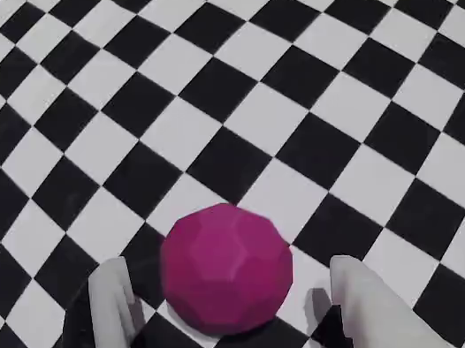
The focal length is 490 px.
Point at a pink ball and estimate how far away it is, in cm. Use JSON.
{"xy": [226, 261], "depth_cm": 10.7}
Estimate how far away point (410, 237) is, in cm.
14.2
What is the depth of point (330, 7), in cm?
17.5
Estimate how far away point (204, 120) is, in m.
0.15
